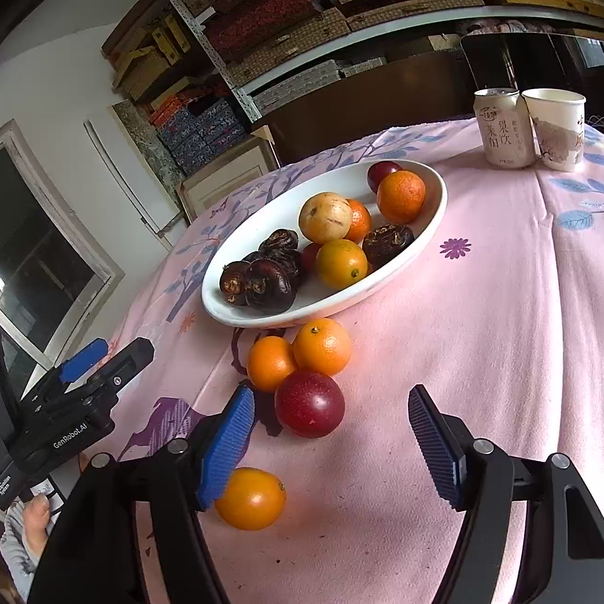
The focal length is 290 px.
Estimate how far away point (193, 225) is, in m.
0.622
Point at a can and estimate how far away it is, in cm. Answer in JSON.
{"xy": [502, 112], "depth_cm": 19.8}
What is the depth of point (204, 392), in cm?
22.6
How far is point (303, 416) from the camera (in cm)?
13.6
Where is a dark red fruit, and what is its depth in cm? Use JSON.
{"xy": [308, 401], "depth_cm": 13.8}
